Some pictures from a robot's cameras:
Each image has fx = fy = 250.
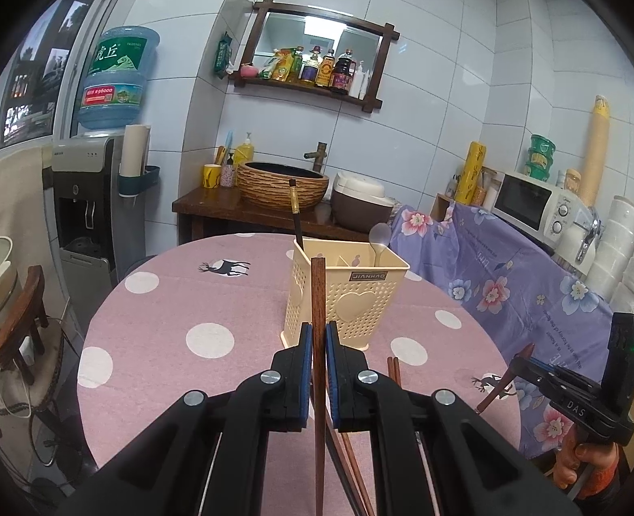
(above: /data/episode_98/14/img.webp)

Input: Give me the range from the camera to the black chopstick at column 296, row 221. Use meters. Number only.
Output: 0.289
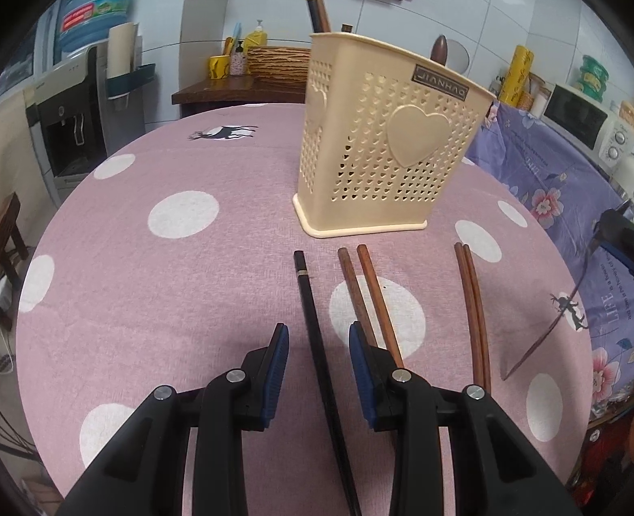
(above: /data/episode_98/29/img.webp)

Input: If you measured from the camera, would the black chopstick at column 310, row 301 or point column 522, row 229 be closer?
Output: black chopstick at column 310, row 301
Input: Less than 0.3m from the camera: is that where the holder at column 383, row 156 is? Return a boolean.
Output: true
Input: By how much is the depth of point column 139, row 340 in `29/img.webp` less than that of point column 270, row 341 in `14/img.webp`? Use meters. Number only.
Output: 0.223
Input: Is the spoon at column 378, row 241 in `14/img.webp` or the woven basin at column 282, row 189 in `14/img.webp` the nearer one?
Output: spoon
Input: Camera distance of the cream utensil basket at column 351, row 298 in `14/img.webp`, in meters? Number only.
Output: 0.291
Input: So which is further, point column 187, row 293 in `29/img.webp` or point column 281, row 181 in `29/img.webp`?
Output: point column 281, row 181 in `29/img.webp`
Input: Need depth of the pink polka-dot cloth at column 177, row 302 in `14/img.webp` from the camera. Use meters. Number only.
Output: 0.360
